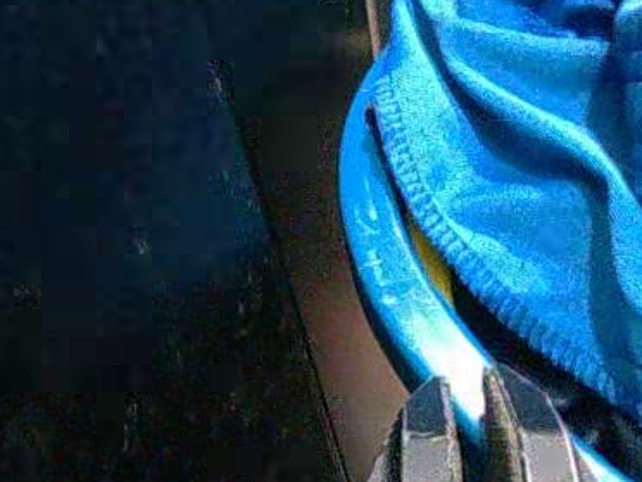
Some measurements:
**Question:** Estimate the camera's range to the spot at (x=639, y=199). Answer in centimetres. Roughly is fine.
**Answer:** About 13 cm from the camera.

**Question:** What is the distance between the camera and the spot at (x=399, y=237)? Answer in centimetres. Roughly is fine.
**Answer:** Estimated at 15 cm.

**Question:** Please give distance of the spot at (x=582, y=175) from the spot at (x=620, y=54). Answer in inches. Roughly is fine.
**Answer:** About 1 in, straight-line.

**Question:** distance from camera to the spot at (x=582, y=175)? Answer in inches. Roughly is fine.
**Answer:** I'd estimate 5 in.

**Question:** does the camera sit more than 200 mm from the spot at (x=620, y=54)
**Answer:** Nope

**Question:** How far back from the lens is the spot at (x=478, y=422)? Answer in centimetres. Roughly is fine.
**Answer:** I'd estimate 10 cm.

